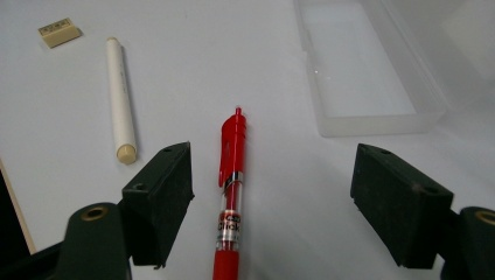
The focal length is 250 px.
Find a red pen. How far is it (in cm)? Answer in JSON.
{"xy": [225, 267], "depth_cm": 11.6}
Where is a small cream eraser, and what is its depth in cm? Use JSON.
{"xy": [58, 32], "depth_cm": 25.3}
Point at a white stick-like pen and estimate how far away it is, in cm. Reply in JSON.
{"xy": [124, 139], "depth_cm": 16.8}
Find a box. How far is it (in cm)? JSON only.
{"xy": [394, 71], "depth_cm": 19.7}
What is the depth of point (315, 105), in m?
0.181
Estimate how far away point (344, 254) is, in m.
0.125
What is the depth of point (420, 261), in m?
0.071
